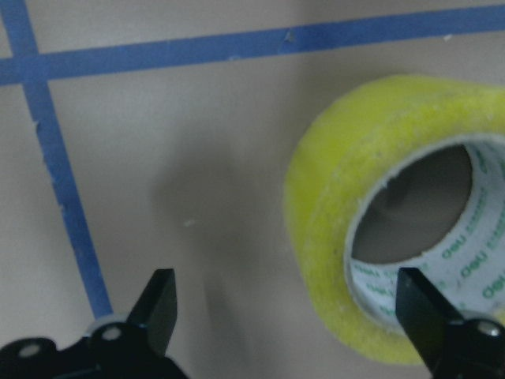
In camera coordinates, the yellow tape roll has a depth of 4.7 inches.
